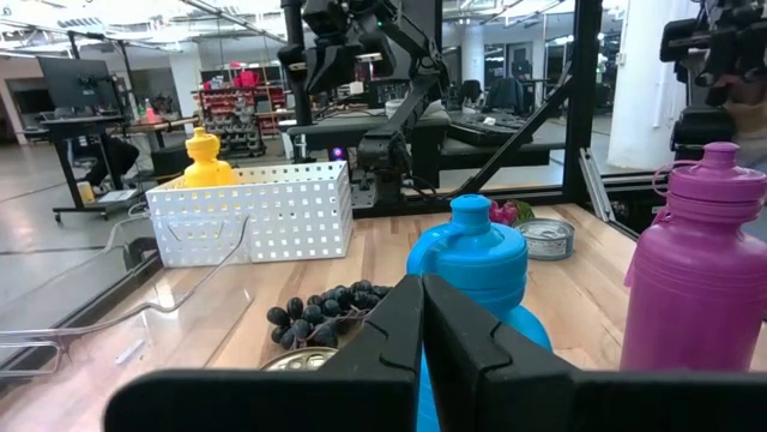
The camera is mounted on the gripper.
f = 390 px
**Along the direction of approach, how far does the blue bottle at (x=470, y=250) lie ahead of the tips in centimetres?**
6.4

**On which side, left or right, of the fingers is the blue bottle at (x=470, y=250)?**
right

